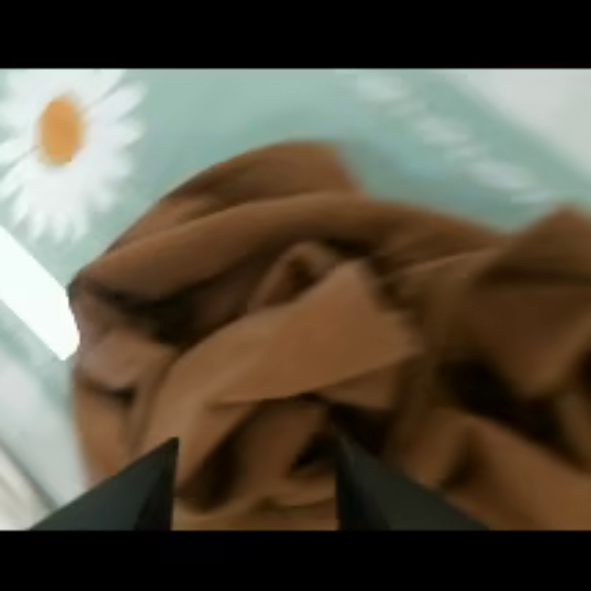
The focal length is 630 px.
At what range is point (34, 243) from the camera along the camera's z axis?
0.413 meters

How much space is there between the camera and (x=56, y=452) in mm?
412

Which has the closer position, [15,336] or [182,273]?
[182,273]

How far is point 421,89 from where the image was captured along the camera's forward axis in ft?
0.949

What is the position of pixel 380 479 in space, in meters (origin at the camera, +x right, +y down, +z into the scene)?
(0.022, 0.047, 0.159)

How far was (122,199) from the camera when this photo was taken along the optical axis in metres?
0.375

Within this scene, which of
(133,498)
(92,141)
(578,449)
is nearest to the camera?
(133,498)

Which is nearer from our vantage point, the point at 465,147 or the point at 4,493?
the point at 465,147

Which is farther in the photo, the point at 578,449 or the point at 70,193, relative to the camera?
the point at 70,193

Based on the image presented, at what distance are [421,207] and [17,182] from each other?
27.9 centimetres

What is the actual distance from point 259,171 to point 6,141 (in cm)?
21.5

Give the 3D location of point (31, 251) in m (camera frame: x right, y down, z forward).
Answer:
(-0.177, -0.030, 0.414)

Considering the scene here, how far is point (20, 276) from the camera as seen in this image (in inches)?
16.38

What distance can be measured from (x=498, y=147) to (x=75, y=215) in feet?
0.830

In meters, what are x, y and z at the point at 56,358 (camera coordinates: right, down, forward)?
(-0.158, 0.042, 0.406)

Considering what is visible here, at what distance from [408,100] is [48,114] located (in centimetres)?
23.2

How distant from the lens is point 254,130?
33.0 centimetres

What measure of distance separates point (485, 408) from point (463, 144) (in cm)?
11.5

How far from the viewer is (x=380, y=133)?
0.300 meters

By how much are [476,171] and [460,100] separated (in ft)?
0.103

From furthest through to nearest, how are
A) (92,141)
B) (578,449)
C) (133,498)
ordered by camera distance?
(92,141) > (578,449) > (133,498)

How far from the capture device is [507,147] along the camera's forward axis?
0.276 metres

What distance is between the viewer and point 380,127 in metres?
0.299
